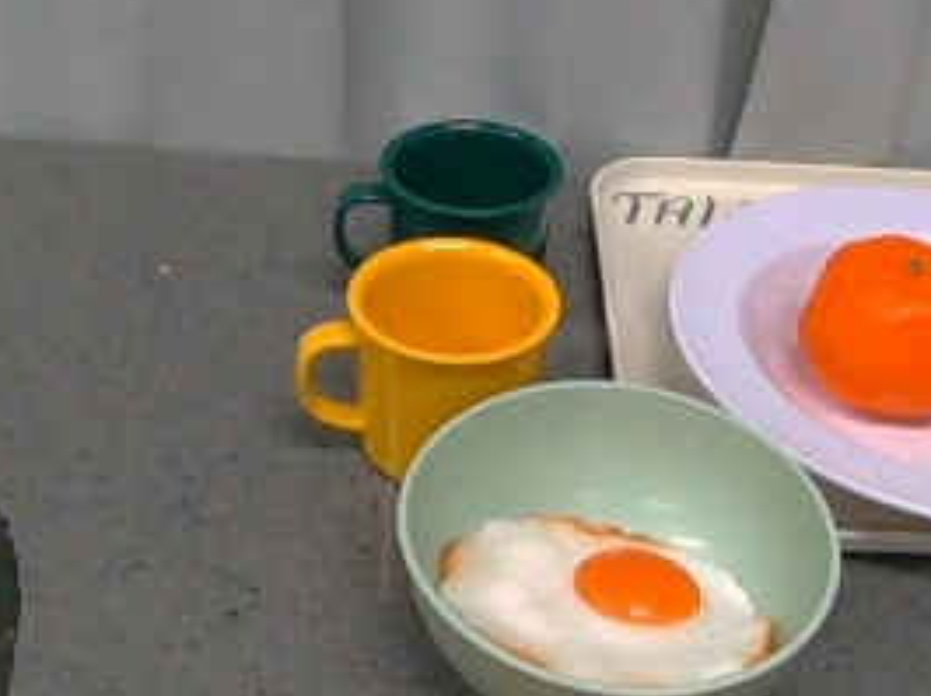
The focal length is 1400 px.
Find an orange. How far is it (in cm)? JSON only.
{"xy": [901, 316], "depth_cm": 52.8}
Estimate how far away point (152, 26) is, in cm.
69.1
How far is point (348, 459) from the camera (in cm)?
52.9
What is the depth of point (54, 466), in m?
0.519
